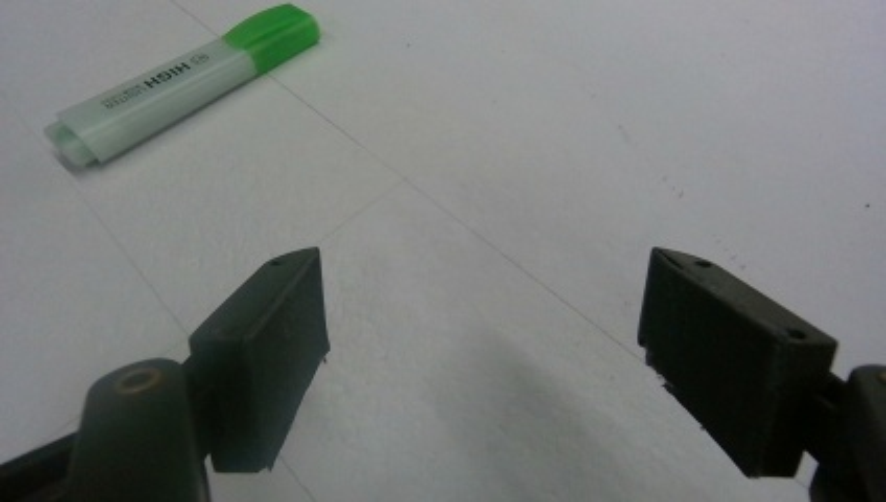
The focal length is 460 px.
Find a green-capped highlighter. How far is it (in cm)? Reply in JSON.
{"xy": [105, 124], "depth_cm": 17.2}
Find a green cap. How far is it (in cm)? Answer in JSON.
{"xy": [281, 30], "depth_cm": 21.0}
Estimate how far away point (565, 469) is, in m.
0.124
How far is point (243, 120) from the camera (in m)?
0.195
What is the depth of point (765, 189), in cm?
18.2
